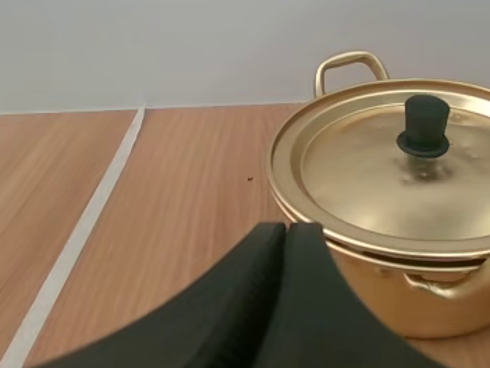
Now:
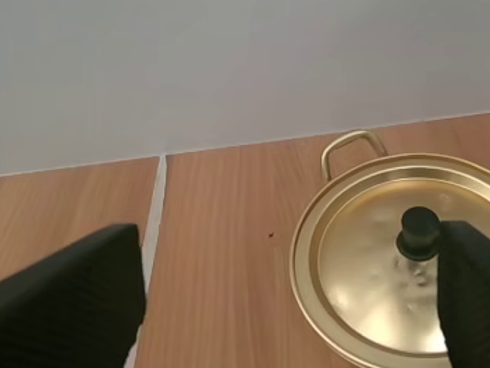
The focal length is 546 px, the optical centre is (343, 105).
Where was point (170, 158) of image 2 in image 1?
[149, 111]
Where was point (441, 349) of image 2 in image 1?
[445, 237]
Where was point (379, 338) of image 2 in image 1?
[368, 226]
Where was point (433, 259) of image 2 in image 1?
[440, 157]
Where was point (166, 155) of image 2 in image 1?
[145, 108]
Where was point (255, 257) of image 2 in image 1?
[228, 196]
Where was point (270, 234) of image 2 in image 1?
[249, 179]
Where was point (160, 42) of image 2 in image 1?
out of view
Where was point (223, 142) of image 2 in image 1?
[210, 100]
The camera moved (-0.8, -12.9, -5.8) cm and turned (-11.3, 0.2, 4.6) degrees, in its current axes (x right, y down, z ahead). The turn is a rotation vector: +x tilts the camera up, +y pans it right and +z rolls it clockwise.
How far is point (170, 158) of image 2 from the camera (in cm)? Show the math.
Same point in image 1: (149, 111)
Lens distortion: small
With the camera's turn undone = (149, 111) rotated by (11.3, -0.2, -4.6) degrees = (141, 18)
Parallax in y = 18 - 158 = -140 px
Pixels from centre = 18 - 105 = -87 px
Depth = (focal length × move down - pixels from centre × move ahead) / parallax = (546 × (-12.9) - (-87) × (-5.8)) / (-140) = (-7043.4 - 504.6) / (-140) = -7548 / (-140) = 53.9 cm
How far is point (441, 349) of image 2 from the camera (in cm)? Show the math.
Same point in image 1: (445, 237)
Lens distortion: small
With the camera's turn undone = (445, 237) rotated by (11.3, -0.2, -4.6) degrees = (446, 119)
Parallax in y = 119 - 349 = -230 px
Pixels from centre = 119 - 105 = 14 px
Depth = (focal length × move down - pixels from centre × move ahead) / parallax = (546 × (-12.9) - 14 × (-5.8)) / (-230) = (-7043.4 - (-81.2)) / (-230) = -6962.2 / (-230) = 30.3 cm
